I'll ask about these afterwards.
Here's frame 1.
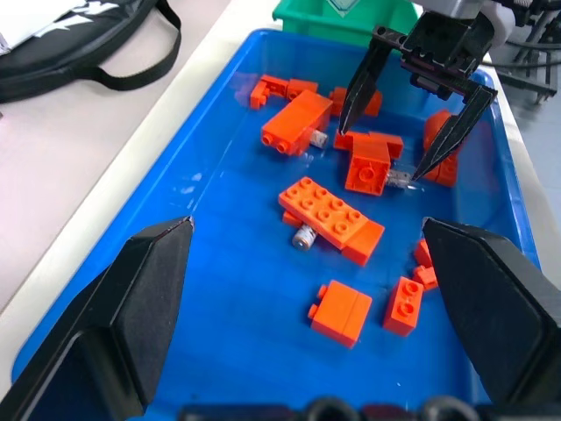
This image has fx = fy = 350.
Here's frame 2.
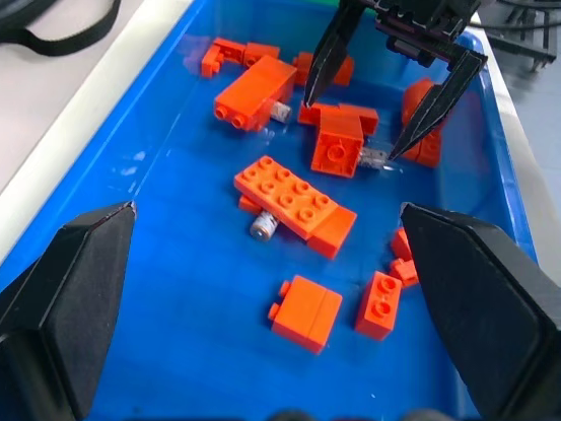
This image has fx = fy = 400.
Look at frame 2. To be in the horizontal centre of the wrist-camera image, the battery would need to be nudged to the left.
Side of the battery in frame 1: right.
